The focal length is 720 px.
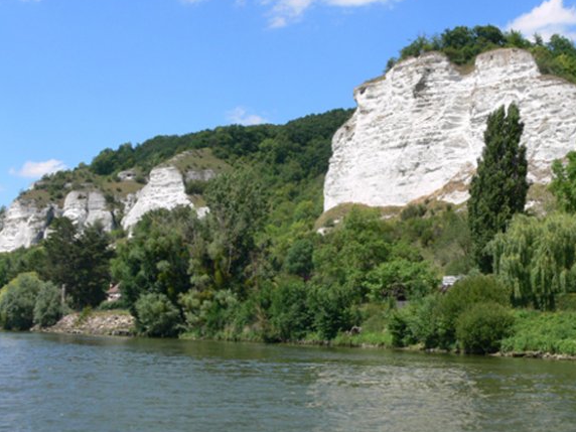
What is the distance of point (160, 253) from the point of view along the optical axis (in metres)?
52.5

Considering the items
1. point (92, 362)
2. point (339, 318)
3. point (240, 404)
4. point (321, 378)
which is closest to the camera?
point (240, 404)

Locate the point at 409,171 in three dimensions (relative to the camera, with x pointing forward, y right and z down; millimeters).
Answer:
(78355, 13237, -4832)

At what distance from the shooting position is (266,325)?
46291 millimetres

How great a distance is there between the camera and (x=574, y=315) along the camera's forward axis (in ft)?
109

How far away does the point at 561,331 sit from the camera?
1281 inches

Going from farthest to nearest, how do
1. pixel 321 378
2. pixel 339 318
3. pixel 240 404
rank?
1. pixel 339 318
2. pixel 321 378
3. pixel 240 404

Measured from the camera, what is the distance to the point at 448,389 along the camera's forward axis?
20.3m

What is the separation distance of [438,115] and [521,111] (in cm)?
1143

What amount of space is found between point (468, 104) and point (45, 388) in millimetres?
64321

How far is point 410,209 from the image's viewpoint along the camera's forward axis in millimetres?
72019

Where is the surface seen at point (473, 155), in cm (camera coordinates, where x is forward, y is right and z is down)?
(7358, 1909, -621)

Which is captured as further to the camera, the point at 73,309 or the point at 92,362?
the point at 73,309

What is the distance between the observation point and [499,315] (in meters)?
33.8

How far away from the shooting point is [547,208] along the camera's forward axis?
162ft

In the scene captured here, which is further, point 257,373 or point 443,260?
point 443,260

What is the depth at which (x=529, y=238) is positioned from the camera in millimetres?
35997

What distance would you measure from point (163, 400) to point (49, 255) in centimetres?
5591

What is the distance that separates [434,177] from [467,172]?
14.4ft

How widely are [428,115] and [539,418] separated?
65.9m

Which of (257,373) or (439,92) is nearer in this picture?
(257,373)

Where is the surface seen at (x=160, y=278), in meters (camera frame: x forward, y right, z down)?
(52.09, -9.10, 4.46)

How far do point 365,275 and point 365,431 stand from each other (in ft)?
109
